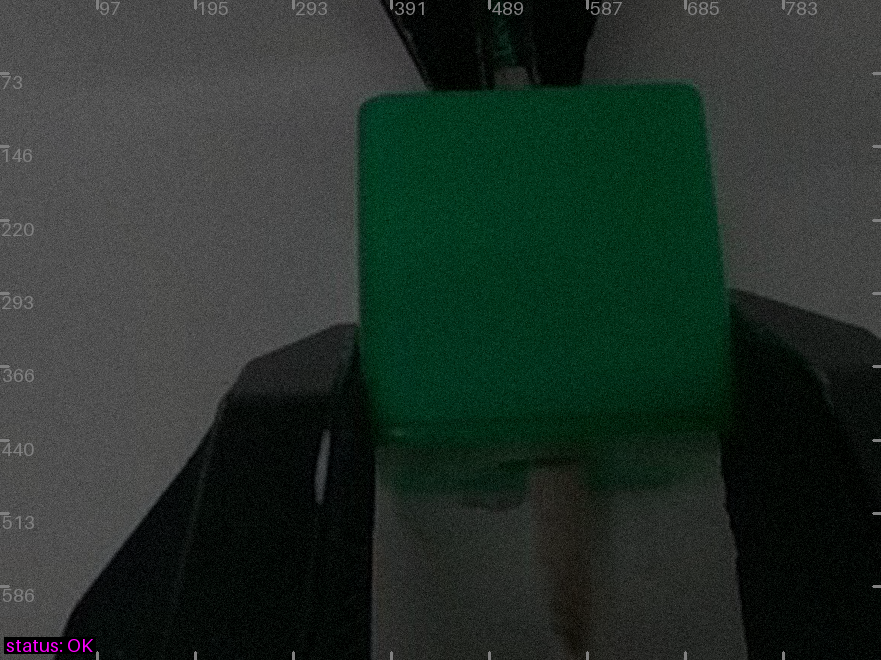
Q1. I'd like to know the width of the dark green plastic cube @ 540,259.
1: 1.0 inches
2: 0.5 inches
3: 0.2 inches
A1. 1: 1.0 inches

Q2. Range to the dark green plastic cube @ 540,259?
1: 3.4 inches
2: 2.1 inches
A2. 1: 3.4 inches

